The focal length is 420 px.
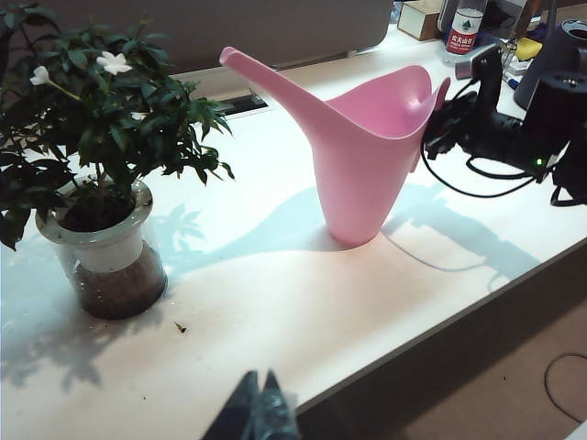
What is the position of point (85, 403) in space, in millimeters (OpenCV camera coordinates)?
(-217, 184, 422)

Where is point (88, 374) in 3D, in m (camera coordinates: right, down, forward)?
(-0.226, 0.163, 0.444)

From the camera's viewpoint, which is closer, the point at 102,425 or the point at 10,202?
the point at 10,202

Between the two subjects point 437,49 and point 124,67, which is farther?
point 437,49

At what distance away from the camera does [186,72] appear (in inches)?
33.96

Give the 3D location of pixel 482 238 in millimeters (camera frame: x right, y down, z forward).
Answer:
(277, 27, 637)

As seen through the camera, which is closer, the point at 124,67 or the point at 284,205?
the point at 124,67

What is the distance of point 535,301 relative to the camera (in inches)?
56.11

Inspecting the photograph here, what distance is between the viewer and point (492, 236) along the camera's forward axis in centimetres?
64.4

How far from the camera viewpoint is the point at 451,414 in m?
1.127

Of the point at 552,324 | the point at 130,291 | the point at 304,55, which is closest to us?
the point at 130,291

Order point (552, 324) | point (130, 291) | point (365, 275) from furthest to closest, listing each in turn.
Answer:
1. point (552, 324)
2. point (365, 275)
3. point (130, 291)

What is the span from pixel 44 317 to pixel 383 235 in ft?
1.495

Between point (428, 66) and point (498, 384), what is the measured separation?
0.911 metres

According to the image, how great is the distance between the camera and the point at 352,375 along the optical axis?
1.529 ft

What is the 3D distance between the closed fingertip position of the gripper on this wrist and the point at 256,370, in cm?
38.9

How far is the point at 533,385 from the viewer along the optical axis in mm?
1206

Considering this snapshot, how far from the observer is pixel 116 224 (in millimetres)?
438

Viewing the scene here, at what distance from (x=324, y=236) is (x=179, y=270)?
0.210 metres

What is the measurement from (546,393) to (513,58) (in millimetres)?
935

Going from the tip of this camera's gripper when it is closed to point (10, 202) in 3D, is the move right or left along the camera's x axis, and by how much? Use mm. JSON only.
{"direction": "left", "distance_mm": 223}

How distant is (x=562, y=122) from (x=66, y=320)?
0.596m

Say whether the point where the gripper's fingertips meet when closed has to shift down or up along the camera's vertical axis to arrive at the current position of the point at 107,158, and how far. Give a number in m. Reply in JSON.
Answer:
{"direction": "up", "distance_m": 0.091}

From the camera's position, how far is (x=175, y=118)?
1.175ft

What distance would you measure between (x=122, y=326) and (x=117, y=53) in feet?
0.984

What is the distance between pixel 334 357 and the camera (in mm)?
479

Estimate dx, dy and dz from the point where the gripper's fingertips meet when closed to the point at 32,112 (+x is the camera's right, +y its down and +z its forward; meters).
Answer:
(-0.207, -0.125, 0.241)
